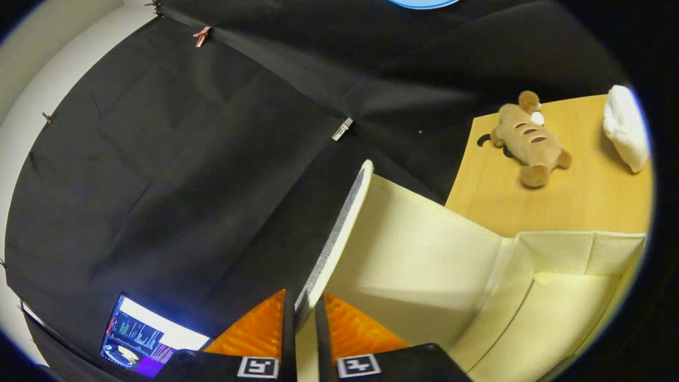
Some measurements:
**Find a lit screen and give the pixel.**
(148, 341)

